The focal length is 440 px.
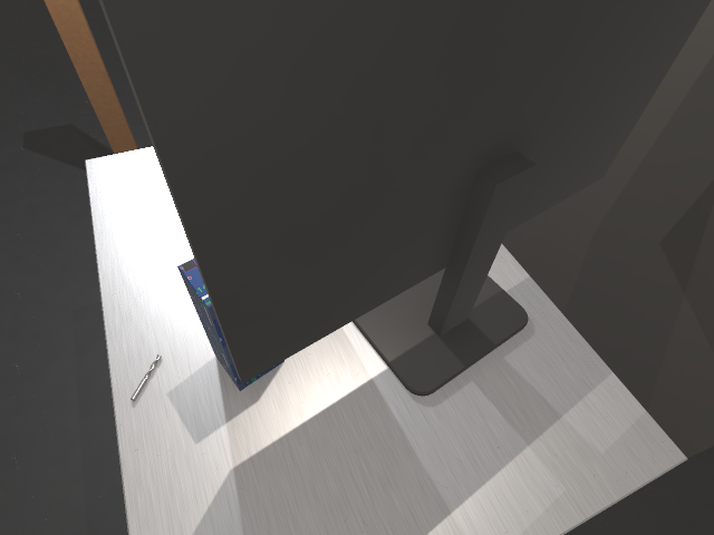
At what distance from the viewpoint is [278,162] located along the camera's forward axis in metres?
0.265

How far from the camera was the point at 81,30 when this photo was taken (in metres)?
1.408

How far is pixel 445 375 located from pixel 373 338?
10.6 cm

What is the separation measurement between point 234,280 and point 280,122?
12.1 cm

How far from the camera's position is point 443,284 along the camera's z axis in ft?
1.778

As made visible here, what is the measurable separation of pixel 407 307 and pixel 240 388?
252mm

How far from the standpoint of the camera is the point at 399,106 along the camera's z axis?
295 millimetres

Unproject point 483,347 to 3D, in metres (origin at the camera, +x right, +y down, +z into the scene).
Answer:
(0.172, 0.108, 0.600)

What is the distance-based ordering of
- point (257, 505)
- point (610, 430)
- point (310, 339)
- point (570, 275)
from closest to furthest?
point (310, 339) → point (257, 505) → point (610, 430) → point (570, 275)

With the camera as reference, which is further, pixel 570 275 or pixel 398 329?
pixel 570 275

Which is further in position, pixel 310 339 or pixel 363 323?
pixel 363 323

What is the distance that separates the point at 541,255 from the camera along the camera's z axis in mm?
894

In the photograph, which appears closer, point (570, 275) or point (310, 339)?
point (310, 339)

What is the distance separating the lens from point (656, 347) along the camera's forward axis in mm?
710

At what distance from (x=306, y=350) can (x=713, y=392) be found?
59.4 centimetres

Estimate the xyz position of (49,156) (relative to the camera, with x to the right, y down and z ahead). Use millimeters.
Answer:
(-1373, -496, 1976)

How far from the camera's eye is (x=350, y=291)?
1.401 feet

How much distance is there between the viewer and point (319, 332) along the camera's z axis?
0.446 metres

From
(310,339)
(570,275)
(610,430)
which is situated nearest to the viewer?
(310,339)

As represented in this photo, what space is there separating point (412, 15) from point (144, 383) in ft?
1.679

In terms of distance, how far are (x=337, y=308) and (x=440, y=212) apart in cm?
13.6

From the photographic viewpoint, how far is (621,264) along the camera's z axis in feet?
2.375

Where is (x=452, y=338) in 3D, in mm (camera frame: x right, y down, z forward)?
(131, 97, 607)
